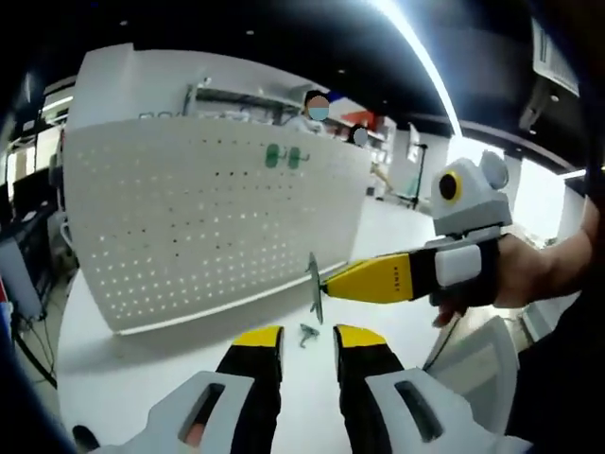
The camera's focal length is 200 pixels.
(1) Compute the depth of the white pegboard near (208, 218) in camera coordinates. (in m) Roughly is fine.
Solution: About 0.31 m
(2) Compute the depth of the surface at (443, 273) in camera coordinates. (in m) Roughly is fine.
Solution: About 0.09 m
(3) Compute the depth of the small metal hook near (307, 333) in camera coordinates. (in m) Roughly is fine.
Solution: About 0.37 m
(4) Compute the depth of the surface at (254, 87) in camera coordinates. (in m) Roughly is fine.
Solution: About 2.33 m
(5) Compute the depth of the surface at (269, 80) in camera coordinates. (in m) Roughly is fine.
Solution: About 2.41 m
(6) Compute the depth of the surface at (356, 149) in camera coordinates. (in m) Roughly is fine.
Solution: About 0.50 m
